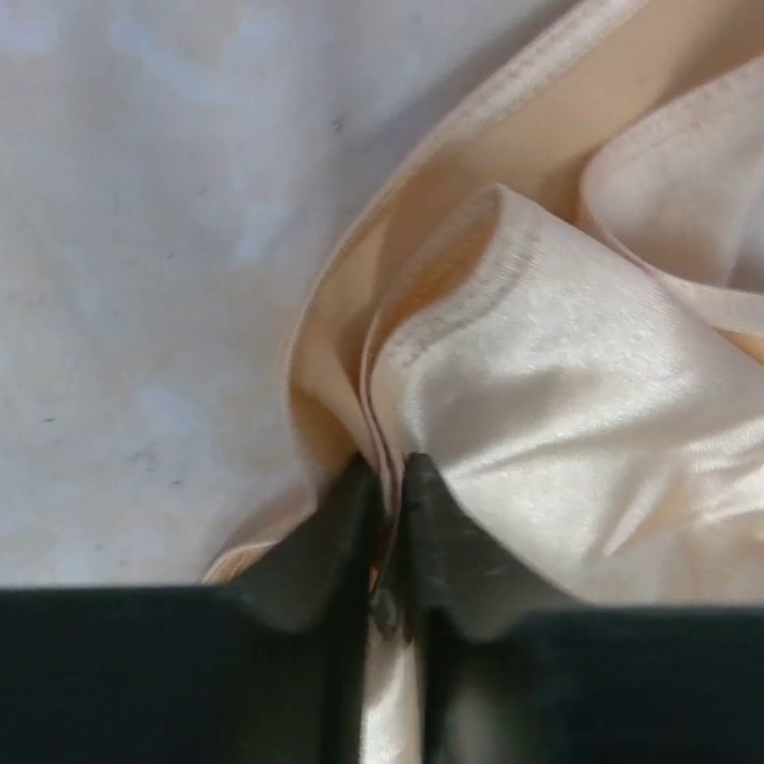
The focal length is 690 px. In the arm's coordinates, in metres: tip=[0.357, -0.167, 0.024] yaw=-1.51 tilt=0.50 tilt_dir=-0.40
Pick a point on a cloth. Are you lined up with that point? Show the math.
Cloth: at (635, 405)
Going straight down, the gripper lands at: (391, 471)
Offset right in the image ≈ 0.052 m
Offset up in the image ≈ 0.015 m
Image right, in the arm's axes = (cos(yaw), sin(yaw)) = (cos(-1.51), sin(-1.51)) = (0.061, -0.998)
Image up, in the arm's axes = (-sin(yaw), cos(yaw)) = (0.998, 0.061)
Move = offset right × image right + offset up × image up = 0.052 × (0.061, -0.998) + 0.015 × (0.998, 0.061) = (0.018, -0.051) m
Target = tip + move = (0.357, -0.167) + (0.018, -0.051) = (0.375, -0.218) m
Length of the move = √(0.018² + (-0.051)²) = 0.054 m
Lined up (within 0.02 m)? 0.054 ≥ 0.02, so no
